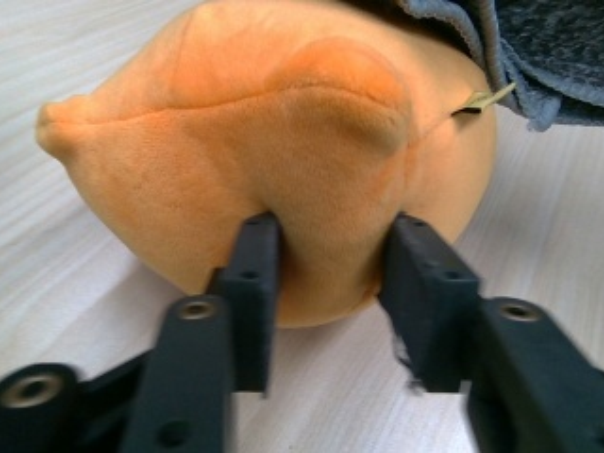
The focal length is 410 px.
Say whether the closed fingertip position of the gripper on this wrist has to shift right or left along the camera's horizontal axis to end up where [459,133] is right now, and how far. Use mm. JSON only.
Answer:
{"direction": "right", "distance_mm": 34}

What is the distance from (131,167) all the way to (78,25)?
23.4 centimetres

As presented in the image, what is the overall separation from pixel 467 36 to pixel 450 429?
5.27 inches

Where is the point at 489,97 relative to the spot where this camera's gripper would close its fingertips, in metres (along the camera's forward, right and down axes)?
(0.011, 0.049, -0.047)

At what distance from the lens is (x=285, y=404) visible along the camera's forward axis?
0.474 ft

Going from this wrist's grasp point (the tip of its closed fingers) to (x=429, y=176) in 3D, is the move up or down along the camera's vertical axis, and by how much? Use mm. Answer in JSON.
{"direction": "up", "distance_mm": 20}

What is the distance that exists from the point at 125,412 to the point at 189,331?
0.01 m

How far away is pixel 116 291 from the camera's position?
6.30 inches

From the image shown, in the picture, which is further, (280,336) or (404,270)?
(280,336)

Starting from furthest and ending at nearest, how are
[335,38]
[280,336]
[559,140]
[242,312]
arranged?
[559,140], [280,336], [335,38], [242,312]

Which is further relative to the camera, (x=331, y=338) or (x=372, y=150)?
(x=331, y=338)

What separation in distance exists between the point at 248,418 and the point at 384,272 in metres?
0.08

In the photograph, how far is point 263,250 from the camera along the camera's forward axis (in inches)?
3.26

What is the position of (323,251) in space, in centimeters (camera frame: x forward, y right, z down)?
(9.7, 0.5, 0.6)

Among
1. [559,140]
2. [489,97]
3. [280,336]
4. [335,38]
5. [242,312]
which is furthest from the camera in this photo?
[559,140]

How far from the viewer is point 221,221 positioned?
0.10 meters

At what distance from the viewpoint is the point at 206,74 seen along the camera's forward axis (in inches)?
3.87

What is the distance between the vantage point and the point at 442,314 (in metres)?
0.07

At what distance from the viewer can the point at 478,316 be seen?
0.07m

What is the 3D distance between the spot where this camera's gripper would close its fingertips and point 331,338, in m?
0.06

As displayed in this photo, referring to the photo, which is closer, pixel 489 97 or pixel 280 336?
pixel 489 97

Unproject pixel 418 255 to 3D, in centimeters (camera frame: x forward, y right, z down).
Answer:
(8.2, 2.3, 0.6)

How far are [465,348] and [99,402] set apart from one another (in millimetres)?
64

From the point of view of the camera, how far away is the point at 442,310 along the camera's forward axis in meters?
0.07

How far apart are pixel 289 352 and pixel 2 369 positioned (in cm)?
9.9

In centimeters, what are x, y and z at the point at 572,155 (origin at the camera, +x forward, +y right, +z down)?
(27.6, 18.2, -4.8)

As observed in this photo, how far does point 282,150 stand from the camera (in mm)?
106
